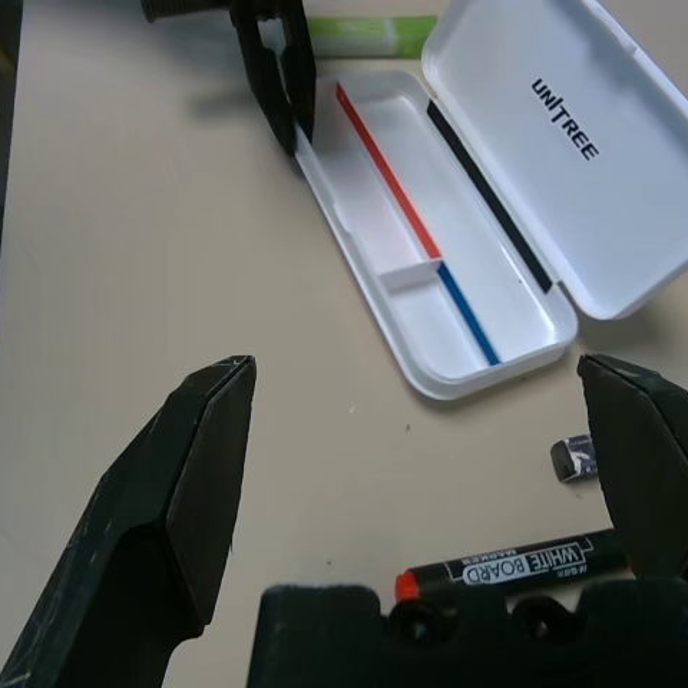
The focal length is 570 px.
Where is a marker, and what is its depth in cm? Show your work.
Location: (558, 562)
Endpoints: (505, 549), (514, 595)
Span in the image = sqrt((514 - 505)^2 + (595 - 549)^2) = 47 px
Actual span ≈ 1.7 cm
Depth = focal length * actual span / span in the image = 570 * 1.7 / 47 = 20.6 cm
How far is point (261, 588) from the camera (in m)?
0.210
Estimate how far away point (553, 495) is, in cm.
24.5
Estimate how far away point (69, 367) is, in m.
0.239
